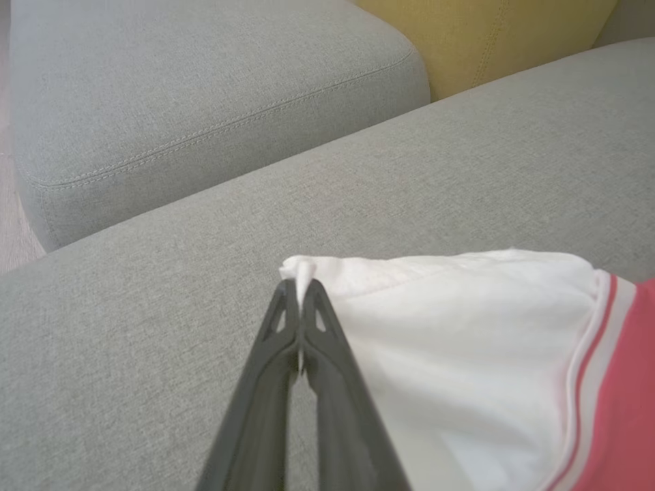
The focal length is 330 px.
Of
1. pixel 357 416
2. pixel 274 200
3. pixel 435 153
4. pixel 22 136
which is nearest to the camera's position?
pixel 357 416

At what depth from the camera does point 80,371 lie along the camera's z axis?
0.16 meters

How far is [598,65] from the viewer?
370mm

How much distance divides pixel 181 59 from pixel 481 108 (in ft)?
1.12

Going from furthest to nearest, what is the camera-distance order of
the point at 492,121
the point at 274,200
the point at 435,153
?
1. the point at 492,121
2. the point at 435,153
3. the point at 274,200

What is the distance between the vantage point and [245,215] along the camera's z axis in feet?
0.76

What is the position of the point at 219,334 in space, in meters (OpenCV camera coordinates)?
(-0.057, 0.047, 0.169)

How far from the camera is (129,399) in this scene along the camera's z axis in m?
0.15

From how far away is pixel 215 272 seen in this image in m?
0.20

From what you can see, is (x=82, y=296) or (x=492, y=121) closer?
(x=82, y=296)

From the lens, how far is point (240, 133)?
0.38 meters

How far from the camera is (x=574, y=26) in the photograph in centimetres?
51.1

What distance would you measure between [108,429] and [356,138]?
0.27 m

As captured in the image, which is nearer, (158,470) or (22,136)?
(158,470)

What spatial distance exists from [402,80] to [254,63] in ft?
0.66

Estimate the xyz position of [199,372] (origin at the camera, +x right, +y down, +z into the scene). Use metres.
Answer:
(-0.063, 0.062, 0.157)

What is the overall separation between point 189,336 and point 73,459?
73mm

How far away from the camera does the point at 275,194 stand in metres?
0.24

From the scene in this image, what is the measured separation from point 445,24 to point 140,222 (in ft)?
1.62

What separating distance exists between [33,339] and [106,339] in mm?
48

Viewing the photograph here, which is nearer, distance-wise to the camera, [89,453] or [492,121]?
[89,453]

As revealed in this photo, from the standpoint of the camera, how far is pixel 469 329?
0.454 feet

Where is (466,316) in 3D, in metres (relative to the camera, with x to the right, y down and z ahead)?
(0.056, 0.029, 0.139)
